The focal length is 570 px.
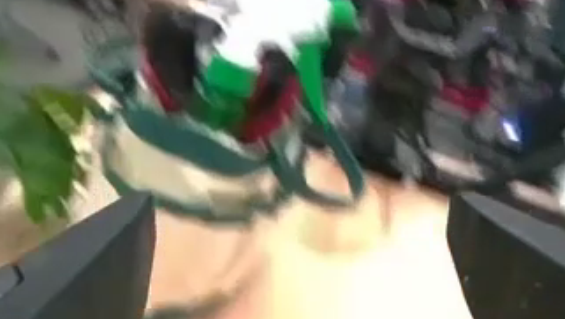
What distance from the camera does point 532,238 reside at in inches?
3.32

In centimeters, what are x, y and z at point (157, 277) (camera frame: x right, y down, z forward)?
(-7.4, 6.8, 33.4)

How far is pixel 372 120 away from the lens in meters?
0.770

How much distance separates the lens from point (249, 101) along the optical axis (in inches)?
13.54

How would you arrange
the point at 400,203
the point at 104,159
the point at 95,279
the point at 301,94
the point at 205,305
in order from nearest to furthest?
the point at 95,279
the point at 104,159
the point at 301,94
the point at 205,305
the point at 400,203

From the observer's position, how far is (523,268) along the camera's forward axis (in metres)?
0.085

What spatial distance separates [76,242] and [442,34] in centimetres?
55.0

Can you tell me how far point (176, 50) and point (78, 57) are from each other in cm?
341.0

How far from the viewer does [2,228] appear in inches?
15.89

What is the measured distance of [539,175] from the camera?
760mm

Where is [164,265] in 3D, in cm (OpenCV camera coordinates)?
(-6.8, 6.0, 32.8)

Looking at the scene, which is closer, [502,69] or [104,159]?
[104,159]

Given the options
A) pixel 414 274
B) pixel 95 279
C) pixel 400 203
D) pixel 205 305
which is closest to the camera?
pixel 95 279

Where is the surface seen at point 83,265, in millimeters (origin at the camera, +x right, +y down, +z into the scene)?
(-26, 14, 75)

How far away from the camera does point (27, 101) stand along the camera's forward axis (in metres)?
0.354

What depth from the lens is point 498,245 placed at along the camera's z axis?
9.1 cm

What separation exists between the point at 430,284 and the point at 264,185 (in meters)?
0.272

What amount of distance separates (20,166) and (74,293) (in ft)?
0.930

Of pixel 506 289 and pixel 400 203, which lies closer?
pixel 506 289

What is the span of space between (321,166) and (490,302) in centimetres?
63.6

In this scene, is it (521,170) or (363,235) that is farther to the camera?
(521,170)

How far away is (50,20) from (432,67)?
3.632m

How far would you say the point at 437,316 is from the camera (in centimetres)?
49.0
